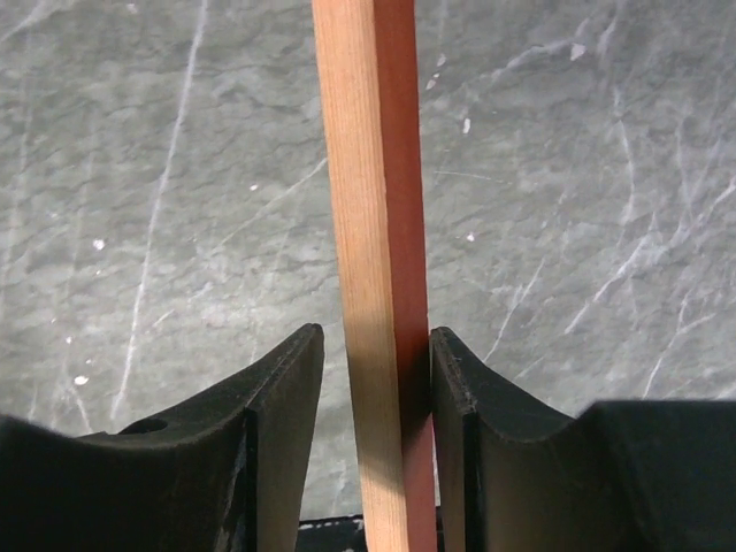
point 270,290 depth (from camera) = 12.5 inches
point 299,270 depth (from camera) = 12.3 inches
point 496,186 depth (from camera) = 11.8 inches
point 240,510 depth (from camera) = 2.8 inches
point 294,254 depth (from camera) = 12.2 inches
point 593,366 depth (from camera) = 13.6 inches
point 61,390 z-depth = 13.1 inches
